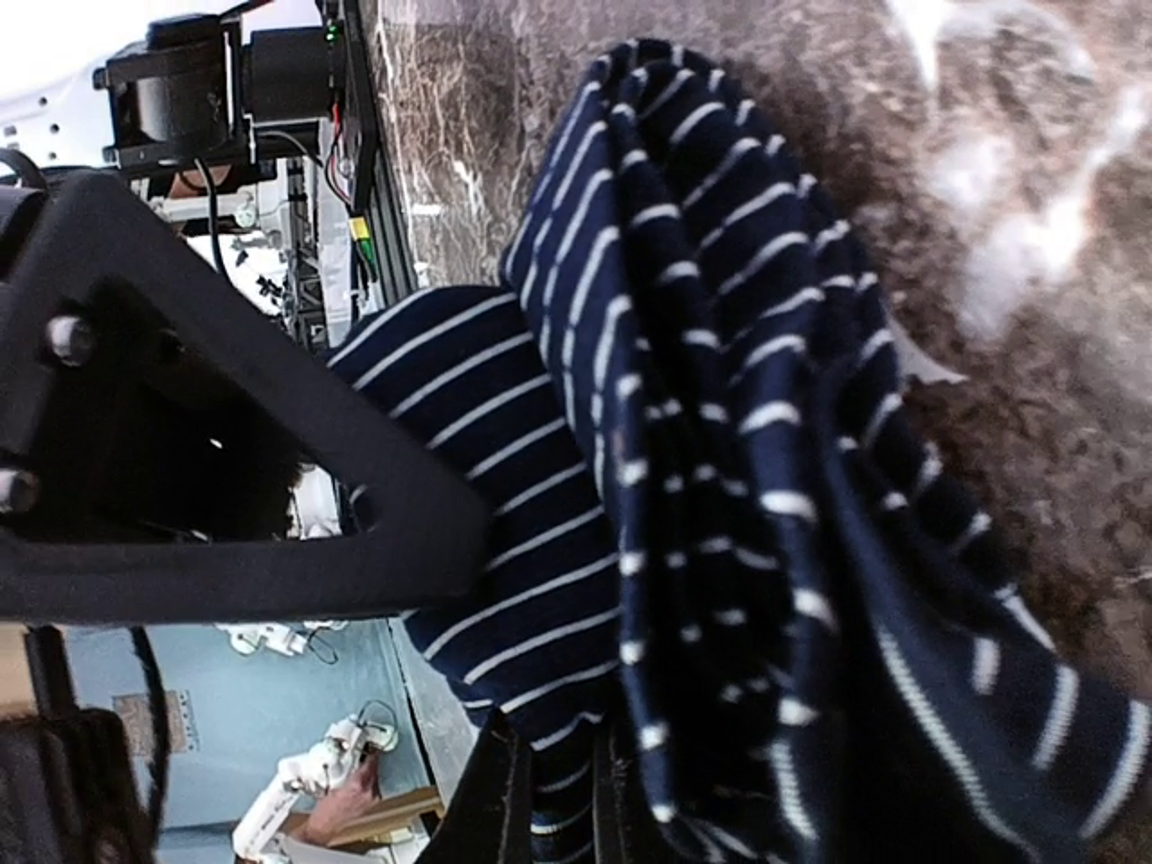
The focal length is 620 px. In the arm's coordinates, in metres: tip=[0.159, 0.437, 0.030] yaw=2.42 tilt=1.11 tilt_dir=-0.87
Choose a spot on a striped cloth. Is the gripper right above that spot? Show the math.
Striped cloth: at (729, 522)
Where the gripper would land: (681, 697)
Offset right in the picture ≈ 0.025 m
Offset up in the picture ≈ 0.051 m
Picture right, in the arm's axes = (cos(yaw), sin(yaw)) = (cos(2.42), sin(2.42)) = (-0.751, 0.661)
Picture up, in the arm's axes = (-sin(yaw), cos(yaw)) = (-0.661, -0.751)
Move = offset right · picture right + offset up · picture up = 0.025 · (-0.751, 0.661) + 0.051 · (-0.661, -0.751) = (-0.052, -0.022) m
Goal = tip + move = (0.159, 0.437) + (-0.052, -0.022) = (0.107, 0.415) m
Distance to move = √((-0.052)² + (-0.022)²) = 0.056 m
Lined up (within 0.02 m)? 0.056 ≥ 0.02, so no
